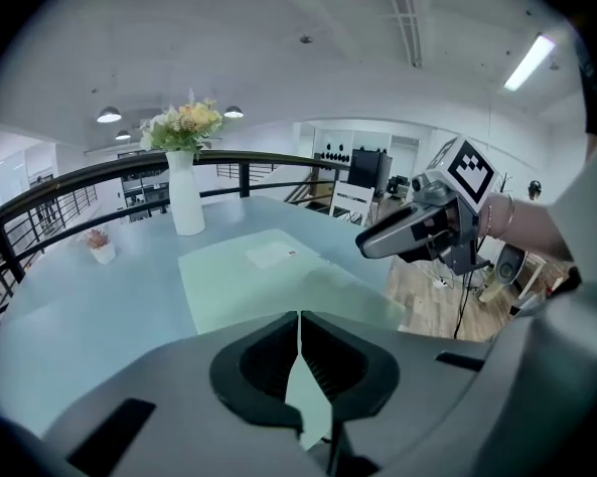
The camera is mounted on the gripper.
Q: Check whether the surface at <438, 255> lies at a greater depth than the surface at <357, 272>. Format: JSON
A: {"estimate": false}
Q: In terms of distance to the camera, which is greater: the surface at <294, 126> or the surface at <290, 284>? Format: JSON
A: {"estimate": "surface at <294, 126>"}
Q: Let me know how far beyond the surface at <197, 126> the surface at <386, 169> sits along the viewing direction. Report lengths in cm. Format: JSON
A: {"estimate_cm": 134.6}
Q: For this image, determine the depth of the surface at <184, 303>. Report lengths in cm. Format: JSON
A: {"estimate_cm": 19.8}
